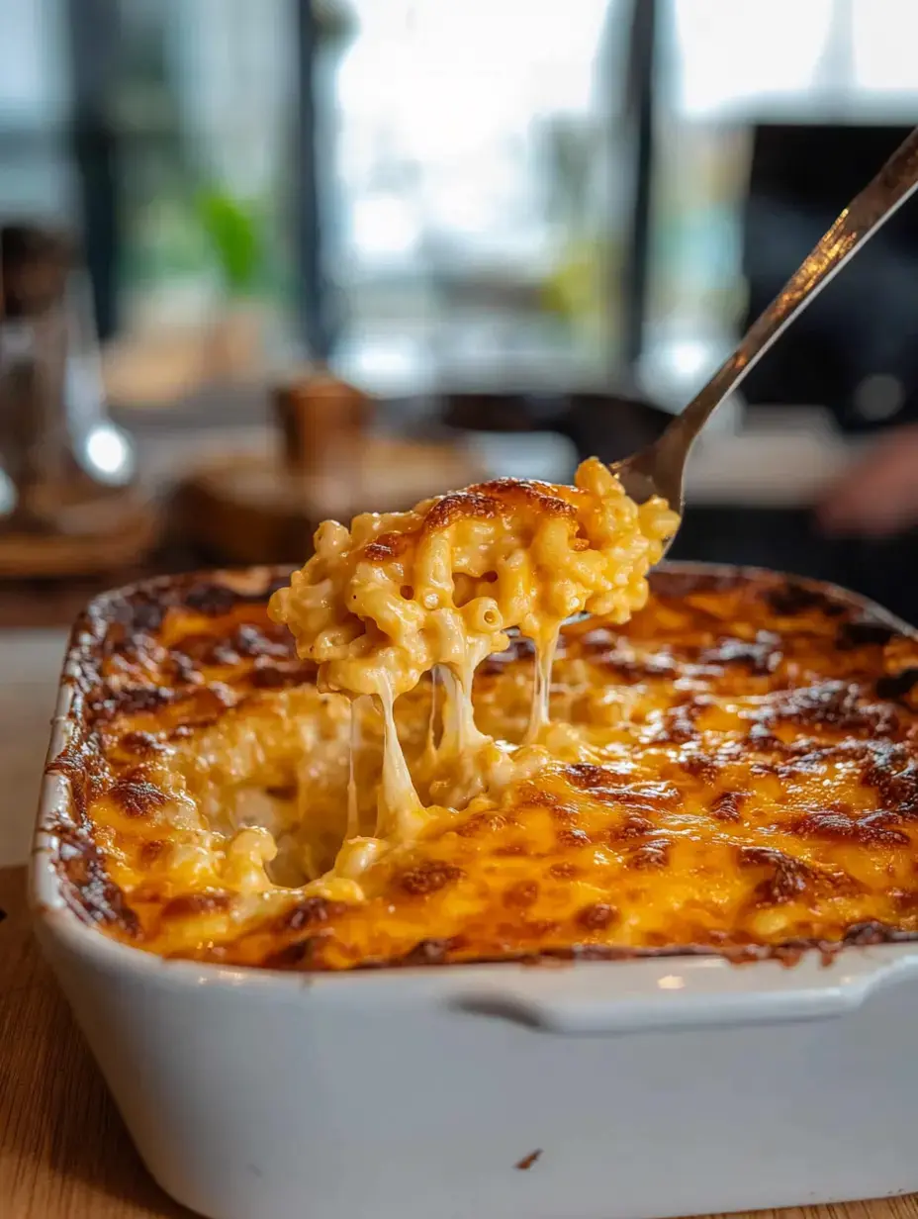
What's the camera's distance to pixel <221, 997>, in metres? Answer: 0.432 metres
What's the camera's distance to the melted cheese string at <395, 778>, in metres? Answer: 0.504 metres
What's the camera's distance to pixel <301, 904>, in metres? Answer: 0.462 metres
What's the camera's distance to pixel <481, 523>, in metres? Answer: 0.519 metres
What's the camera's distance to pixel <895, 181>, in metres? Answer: 0.538 metres
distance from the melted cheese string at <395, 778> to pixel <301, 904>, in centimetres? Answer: 5.4 centimetres
